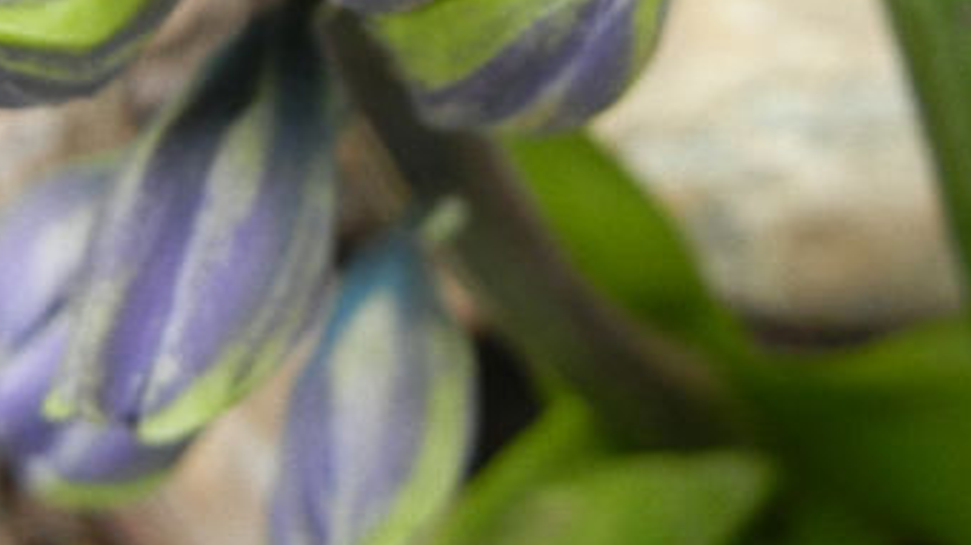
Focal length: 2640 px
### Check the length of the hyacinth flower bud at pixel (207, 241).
27 mm

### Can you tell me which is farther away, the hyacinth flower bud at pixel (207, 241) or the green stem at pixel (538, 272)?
the green stem

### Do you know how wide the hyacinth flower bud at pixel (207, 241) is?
14 mm

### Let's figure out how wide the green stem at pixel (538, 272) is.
7 mm

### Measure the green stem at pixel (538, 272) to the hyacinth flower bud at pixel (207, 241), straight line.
33 mm

